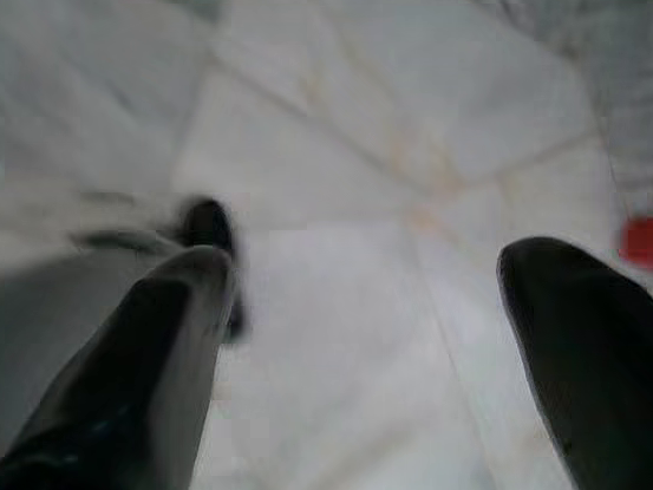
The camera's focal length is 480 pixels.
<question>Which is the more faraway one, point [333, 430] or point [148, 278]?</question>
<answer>point [333, 430]</answer>
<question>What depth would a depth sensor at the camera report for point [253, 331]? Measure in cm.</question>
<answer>65.2</answer>
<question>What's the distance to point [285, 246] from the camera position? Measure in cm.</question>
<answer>64.3</answer>
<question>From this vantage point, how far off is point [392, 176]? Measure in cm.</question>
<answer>65.4</answer>
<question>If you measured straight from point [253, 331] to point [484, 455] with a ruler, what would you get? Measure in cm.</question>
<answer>39.9</answer>
